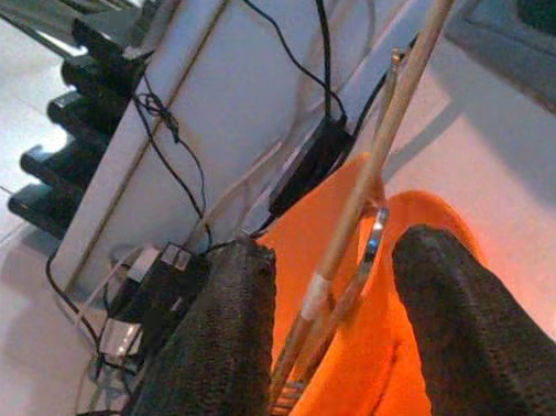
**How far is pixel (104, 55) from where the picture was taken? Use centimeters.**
57.2 cm

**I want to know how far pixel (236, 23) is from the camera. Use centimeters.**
48.8 cm

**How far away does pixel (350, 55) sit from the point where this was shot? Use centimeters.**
50.0 cm

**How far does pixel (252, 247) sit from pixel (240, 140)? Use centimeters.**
47.4 cm

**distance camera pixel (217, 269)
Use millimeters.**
88 mm

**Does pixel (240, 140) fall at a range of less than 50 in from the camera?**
Yes

